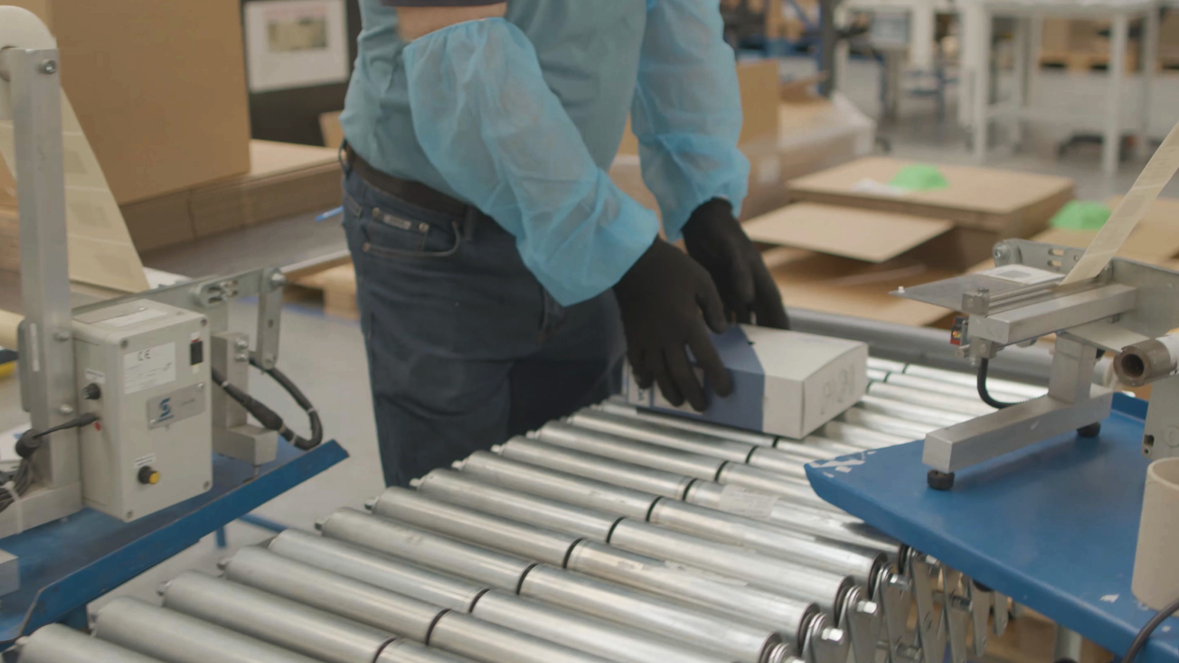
- Work out how far the control box near column 144, row 406 is from the camera's viewpoint. In meters, please. No need to be exact.
= 1.6
- Checking: how far is the black latex glove near column 672, row 325 from my camera right now? In meters, please. No need to be exact.
= 1.8
- How far from point column 1113, row 529 is the control box near column 144, row 406? In meters, please. No need to be exact.
= 0.9
